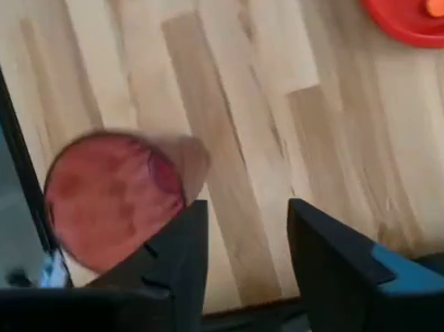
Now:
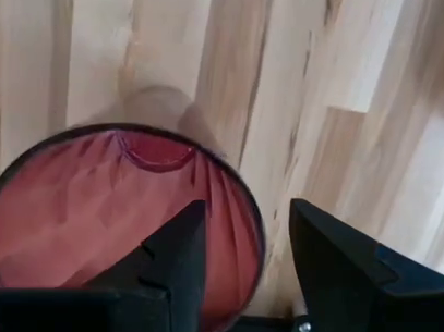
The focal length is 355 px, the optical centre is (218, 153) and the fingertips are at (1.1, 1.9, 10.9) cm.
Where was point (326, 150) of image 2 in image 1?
[305, 125]
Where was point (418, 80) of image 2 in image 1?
[345, 42]
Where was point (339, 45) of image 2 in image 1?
[269, 45]
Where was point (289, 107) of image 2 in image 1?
[259, 108]
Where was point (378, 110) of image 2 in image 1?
[327, 78]
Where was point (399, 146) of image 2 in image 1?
[364, 96]
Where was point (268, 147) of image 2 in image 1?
[259, 143]
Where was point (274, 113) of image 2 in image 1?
[250, 117]
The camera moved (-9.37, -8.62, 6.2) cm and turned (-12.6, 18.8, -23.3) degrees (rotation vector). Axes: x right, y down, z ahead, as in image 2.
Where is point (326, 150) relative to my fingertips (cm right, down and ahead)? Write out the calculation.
Same point in image 1: (305, 125)
Lens distortion: small
With the camera's turn undone = (305, 125) rotated by (12.6, -18.8, 23.3) degrees = (210, 61)
Parallax in x = 210 - 326 = -116 px
Pixels from centre = 210 - 218 = -8 px
Depth = (focal length * move right - pixels from centre * move ahead) / parallax = (355 * (-9.37) - (-8) * 6.2) / (-116) = (-3326.35 - (-49.6)) / (-116) = -3276.75 / (-116) = 28.2 cm
Right of the camera = (x - centre x) * depth / focal length = (326 - 218) * 28.2 / 355 = 8.6 cm
Down from the camera = (y - centre y) * depth / focal length = (150 - 153) * 28.2 / 355 = -0.2 cm
From the fingertips = (right, down, depth) - fingertips = (8.6, -0.2, 28.2) - (1.1, 1.9, 10.9) = (7.5, -2.1, 17.3) cm
Between the fingers? no
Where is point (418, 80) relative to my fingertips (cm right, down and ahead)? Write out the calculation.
Same point in image 1: (345, 42)
Lens distortion: small
With the camera's turn undone = (345, 42) rotated by (12.6, -18.8, 23.3) degrees = (280, 2)
Parallax in x = 280 - 418 = -138 px
Pixels from centre = 280 - 218 = 62 px
Depth = (focal length * move right - pixels from centre * move ahead) / parallax = (355 * (-9.37) - 62 * 6.2) / (-138) = (-3326.35 - 384.4) / (-138) = -3710.75 / (-138) = 26.9 cm
Right of the camera ~ 15.3 cm
Down from the camera ~ -5.6 cm
From the fingertips = (right, down, depth) - fingertips = (15.3, -5.6, 26.9) - (1.1, 1.9, 10.9) = (14.2, -7.5, 16.0) cm
Between the fingers? no
